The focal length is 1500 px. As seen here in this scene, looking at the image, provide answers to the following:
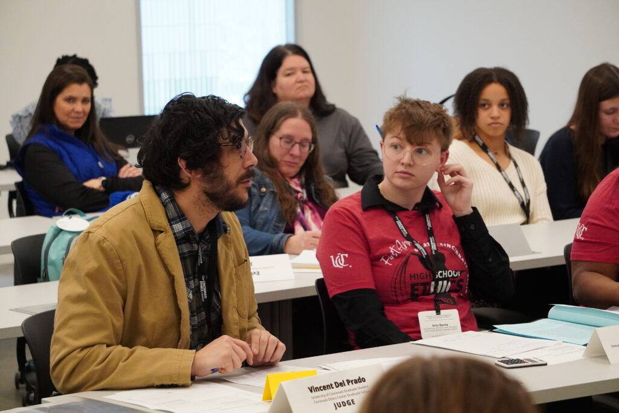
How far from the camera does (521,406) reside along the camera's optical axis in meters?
1.32

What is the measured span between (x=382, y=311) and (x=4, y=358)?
13.0 ft

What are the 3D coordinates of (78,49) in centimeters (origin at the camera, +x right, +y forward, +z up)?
(-231, 1497, 157)

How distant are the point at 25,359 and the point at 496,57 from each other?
873cm

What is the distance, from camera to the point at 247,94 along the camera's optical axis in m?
8.76

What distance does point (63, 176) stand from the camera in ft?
27.3

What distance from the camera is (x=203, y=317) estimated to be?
12.2 feet

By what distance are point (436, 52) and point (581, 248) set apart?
36.8 feet

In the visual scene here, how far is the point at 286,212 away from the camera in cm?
653

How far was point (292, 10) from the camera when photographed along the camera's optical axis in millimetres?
17407

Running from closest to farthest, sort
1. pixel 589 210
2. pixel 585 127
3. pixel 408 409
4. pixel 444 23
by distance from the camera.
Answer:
pixel 408 409, pixel 589 210, pixel 585 127, pixel 444 23

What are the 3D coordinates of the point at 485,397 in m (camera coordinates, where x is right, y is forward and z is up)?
(0.15, 1.31, -0.17)

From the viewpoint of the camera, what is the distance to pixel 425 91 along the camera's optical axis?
16.2m

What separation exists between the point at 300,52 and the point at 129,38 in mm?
6846

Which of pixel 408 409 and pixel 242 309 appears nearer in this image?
pixel 408 409

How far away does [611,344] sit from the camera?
3500mm

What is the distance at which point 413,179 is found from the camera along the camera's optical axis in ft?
15.2

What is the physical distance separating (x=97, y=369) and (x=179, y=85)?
13.4m

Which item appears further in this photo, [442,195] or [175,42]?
[175,42]

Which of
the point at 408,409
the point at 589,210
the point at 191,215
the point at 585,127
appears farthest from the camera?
the point at 585,127

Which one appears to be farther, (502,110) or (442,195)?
(502,110)

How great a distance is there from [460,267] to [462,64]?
10451mm

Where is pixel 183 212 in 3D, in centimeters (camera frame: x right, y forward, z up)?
(-31, 367, -1)
